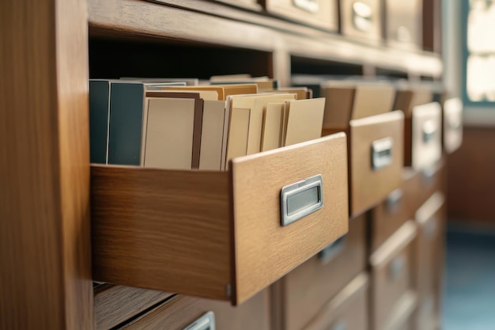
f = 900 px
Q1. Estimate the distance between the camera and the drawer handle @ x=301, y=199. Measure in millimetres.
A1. ~1187 millimetres

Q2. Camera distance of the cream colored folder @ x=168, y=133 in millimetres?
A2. ~1165 millimetres

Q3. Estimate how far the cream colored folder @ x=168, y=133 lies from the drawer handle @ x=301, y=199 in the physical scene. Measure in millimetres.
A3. ~194 millimetres

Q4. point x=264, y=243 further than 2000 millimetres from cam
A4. no

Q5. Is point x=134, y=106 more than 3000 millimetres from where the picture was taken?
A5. no

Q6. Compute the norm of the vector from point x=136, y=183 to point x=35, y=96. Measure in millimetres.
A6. ~159 millimetres

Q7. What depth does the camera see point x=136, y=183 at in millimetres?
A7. ~1088 millimetres

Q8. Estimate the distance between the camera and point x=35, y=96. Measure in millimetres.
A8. ~1077 millimetres

